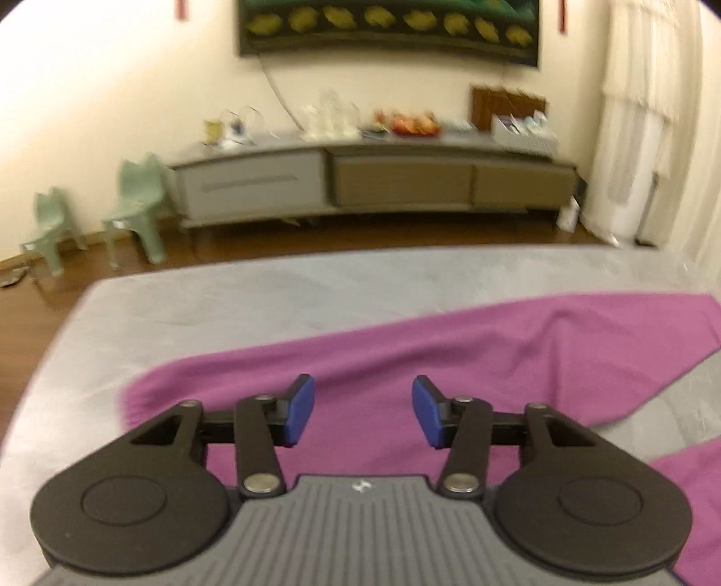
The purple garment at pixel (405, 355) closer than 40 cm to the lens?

yes

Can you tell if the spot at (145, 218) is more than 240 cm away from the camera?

no

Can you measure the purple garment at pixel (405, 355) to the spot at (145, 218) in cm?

about 142.8 cm

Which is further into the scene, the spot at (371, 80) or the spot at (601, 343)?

the spot at (371, 80)

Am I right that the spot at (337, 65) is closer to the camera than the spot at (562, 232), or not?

yes

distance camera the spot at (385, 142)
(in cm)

about 116.8 cm

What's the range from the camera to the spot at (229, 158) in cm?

about 113.5 cm

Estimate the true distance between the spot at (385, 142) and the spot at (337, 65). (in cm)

about 49.8 cm

